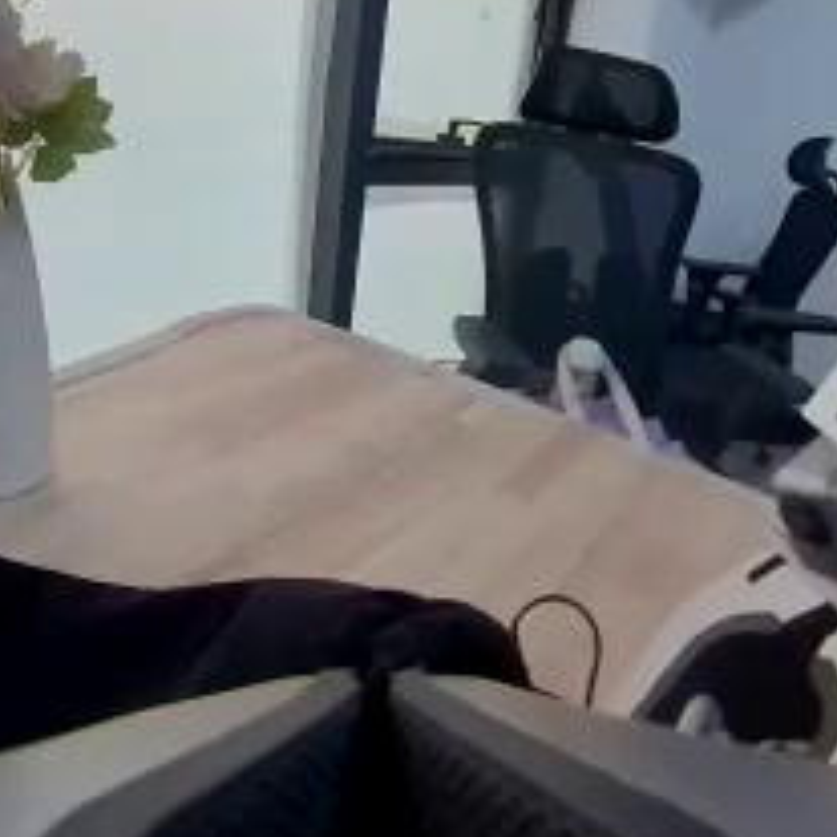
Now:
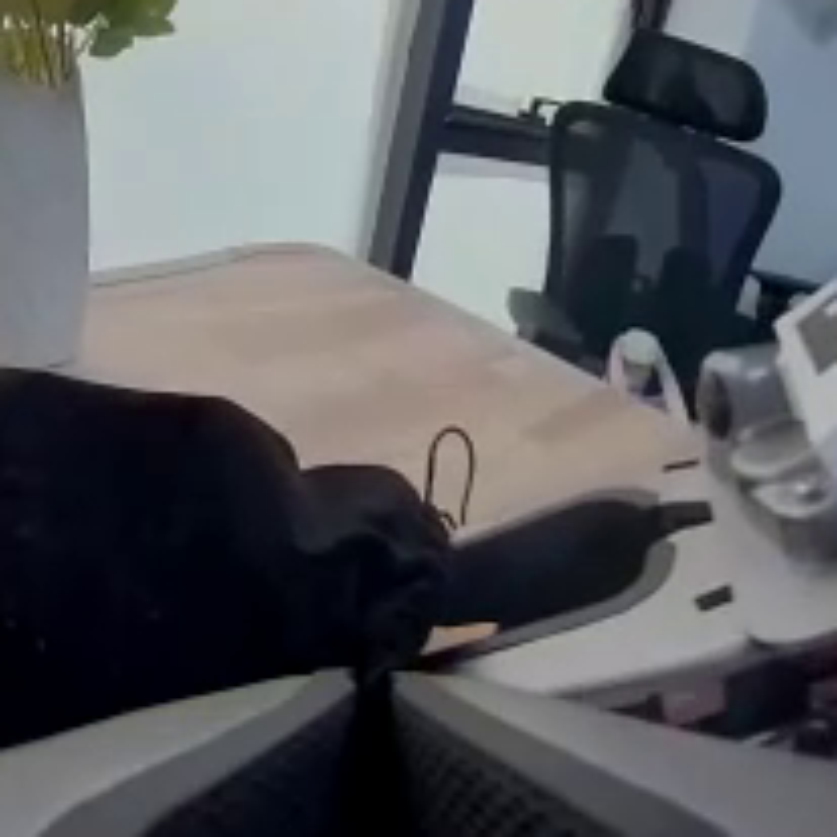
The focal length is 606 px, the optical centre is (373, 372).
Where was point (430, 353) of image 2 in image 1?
[395, 415]
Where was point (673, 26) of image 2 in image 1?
[577, 34]
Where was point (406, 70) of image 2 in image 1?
[325, 111]
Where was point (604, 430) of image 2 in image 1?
[577, 470]
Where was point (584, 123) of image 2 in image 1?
[503, 141]
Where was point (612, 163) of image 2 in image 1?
[533, 176]
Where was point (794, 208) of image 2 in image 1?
[714, 198]
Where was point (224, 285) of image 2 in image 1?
[181, 367]
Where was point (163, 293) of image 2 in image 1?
[123, 386]
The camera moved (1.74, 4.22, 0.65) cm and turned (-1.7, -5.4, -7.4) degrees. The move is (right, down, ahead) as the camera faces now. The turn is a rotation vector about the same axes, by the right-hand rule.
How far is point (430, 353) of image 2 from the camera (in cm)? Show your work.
In image 1: (395, 415)
Lens distortion: small
With the camera's turn undone = (395, 415) rotated by (1.7, 5.4, 7.4) degrees = (448, 403)
Shift in y = 403 - 353 = 50 px
Pixels from centre = 403 - 372 = 31 px
Depth = (focal length * move down - pixels from centre * move ahead) / shift = (606 * 4.22 - 31 * 0.65) / 50 = (2557.32 - 20.15) / 50 = 2537.17 / 50 = 50.7 cm
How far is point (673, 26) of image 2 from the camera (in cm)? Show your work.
In image 1: (577, 34)
Lens distortion: too large to triangulate
Depth by eye ≈ 161.1 cm
